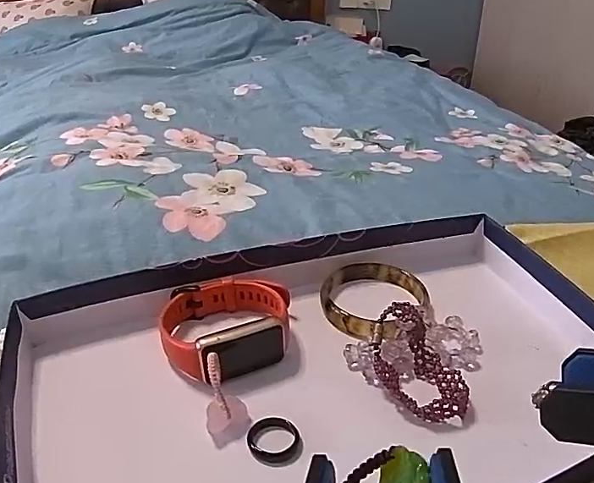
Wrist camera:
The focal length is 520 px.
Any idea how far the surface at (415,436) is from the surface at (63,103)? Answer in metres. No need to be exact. 0.85
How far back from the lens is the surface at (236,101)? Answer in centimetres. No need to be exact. 102
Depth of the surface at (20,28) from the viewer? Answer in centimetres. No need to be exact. 162
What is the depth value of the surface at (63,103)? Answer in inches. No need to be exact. 33
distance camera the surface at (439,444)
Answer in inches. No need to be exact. 8
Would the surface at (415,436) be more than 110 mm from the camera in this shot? yes
